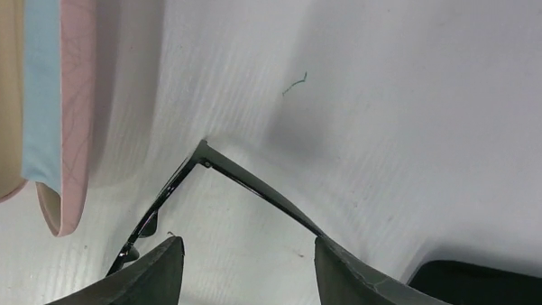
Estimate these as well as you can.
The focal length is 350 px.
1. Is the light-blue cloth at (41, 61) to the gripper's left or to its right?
left
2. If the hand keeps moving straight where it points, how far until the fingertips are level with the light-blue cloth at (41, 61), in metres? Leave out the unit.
0.081
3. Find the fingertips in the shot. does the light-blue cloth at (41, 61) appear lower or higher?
higher
